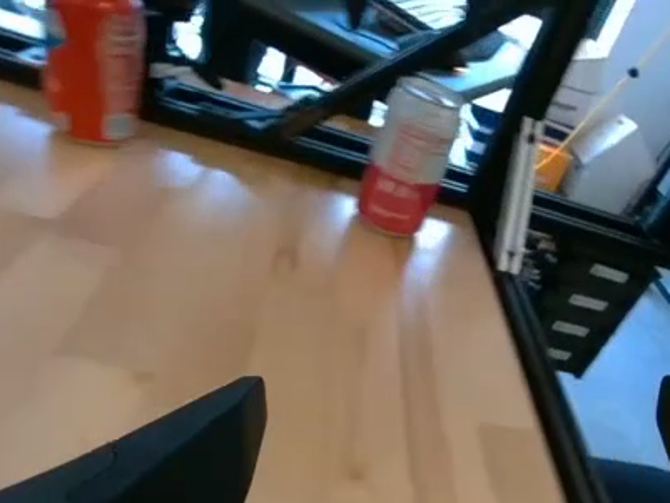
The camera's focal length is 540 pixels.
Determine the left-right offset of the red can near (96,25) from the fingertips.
0.228 meters to the left

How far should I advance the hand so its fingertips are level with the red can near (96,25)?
Approx. 0.324 meters

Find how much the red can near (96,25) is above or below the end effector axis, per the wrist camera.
0.112 meters up

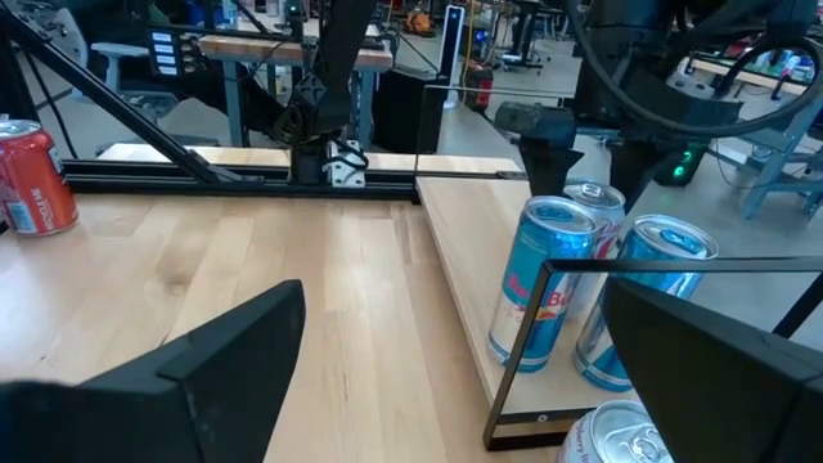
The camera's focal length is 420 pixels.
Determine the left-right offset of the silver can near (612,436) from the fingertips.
0.090 meters to the right

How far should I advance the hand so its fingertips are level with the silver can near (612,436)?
Approx. 0.063 meters

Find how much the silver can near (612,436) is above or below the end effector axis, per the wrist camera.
0.114 meters down

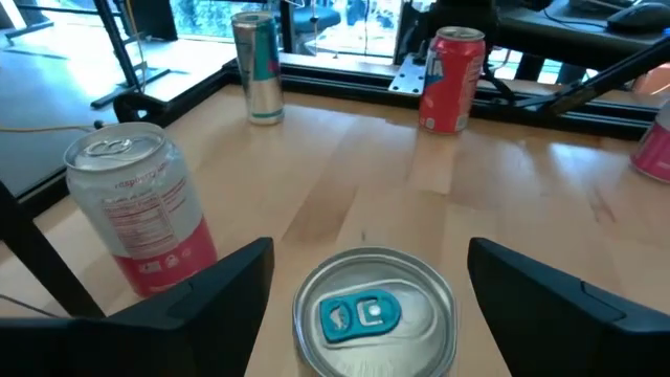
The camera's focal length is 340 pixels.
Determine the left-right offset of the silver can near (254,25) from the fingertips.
0.108 meters to the left

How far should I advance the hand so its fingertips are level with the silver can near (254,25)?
Approx. 0.336 meters

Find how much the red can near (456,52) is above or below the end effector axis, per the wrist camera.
0.074 meters up

